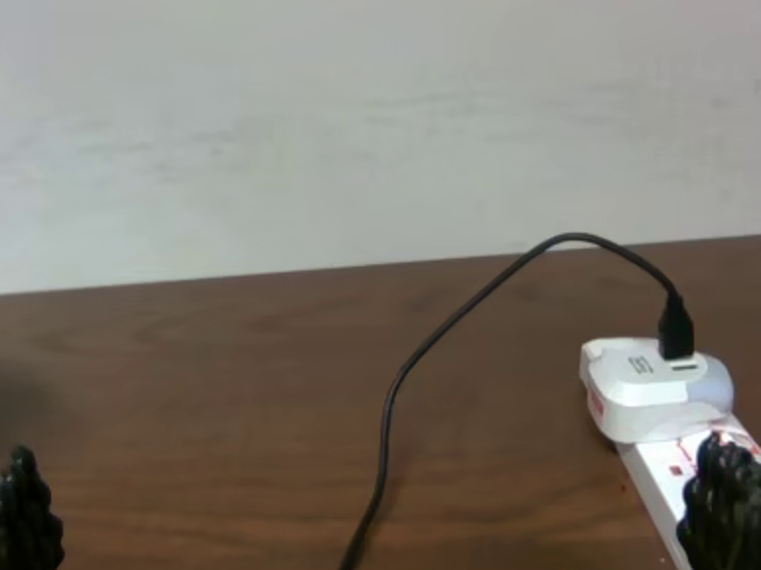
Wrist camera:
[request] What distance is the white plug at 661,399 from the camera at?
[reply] 0.326 meters
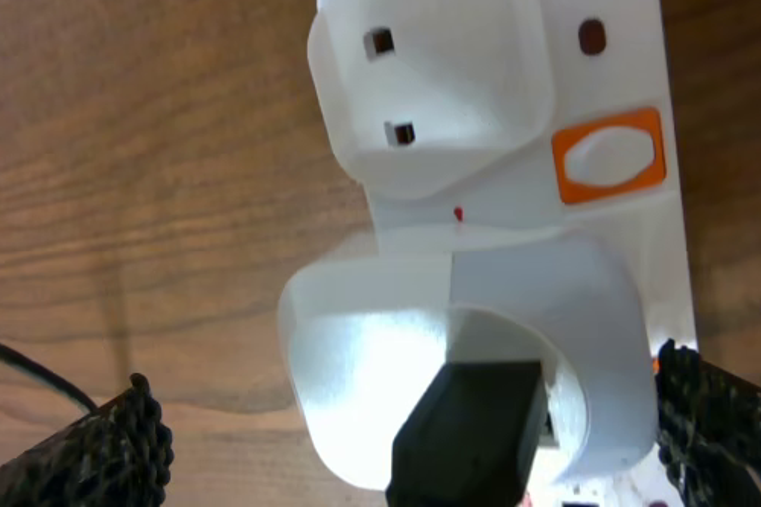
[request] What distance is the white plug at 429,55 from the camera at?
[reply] 0.095 meters
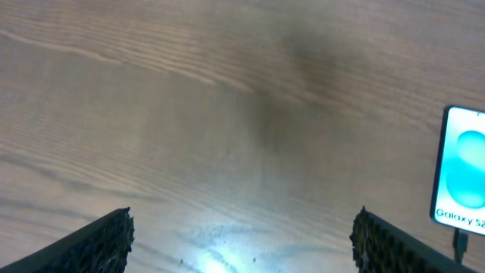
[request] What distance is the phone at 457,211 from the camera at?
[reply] 0.305 meters
